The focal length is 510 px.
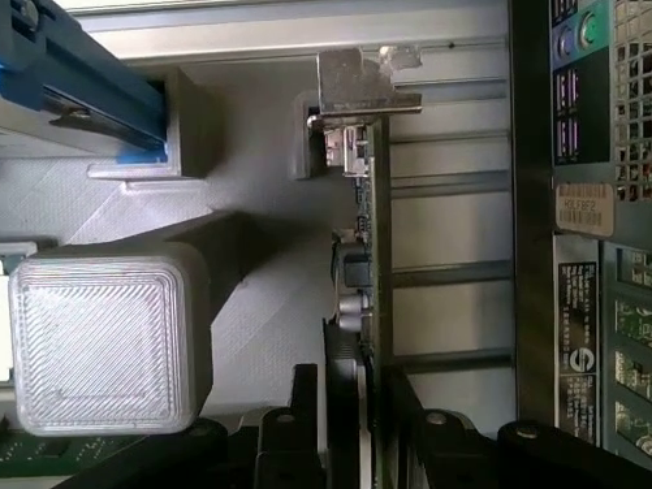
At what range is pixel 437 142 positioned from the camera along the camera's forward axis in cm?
22.0

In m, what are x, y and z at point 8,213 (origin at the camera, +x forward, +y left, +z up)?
(0.210, 0.134, 0.013)

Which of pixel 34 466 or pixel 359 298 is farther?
pixel 34 466

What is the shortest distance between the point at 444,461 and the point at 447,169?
0.495ft

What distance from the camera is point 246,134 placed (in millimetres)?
211

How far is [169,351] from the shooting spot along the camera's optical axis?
0.078 metres

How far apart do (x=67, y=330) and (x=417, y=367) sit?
17.8 cm

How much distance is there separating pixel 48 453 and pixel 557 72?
0.252 metres

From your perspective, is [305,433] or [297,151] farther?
[297,151]

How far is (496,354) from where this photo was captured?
0.754 feet

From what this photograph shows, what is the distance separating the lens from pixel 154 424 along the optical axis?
79 millimetres

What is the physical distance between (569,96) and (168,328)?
0.173 meters

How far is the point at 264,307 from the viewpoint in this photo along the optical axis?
0.216 metres

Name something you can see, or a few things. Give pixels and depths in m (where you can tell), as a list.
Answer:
- gpu (371,220)
- case (534,167): 0.205 m

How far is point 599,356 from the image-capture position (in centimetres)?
21.4

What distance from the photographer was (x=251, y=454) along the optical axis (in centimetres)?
10.4

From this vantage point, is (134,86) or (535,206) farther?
(535,206)

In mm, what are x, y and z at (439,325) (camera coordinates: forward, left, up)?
(228, -50, -36)
